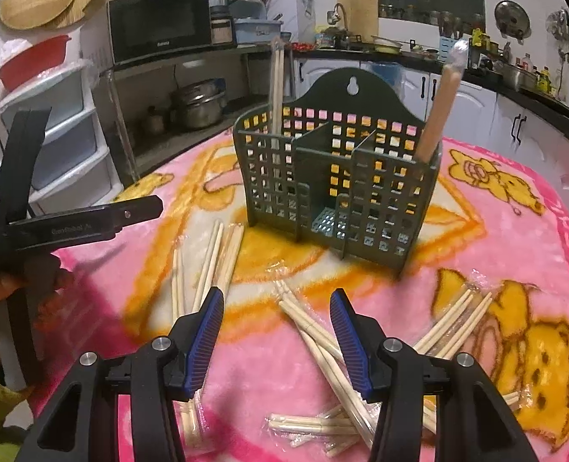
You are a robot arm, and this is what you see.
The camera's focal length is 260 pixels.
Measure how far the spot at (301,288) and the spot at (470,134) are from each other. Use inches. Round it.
It comes to 59 inches.
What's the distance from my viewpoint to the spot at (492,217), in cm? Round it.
I'd estimate 27 centimetres.
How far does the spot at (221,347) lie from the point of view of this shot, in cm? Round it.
That's 18 centimetres.
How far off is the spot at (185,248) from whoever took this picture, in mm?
That's 263 millimetres.
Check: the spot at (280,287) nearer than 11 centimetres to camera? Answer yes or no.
no
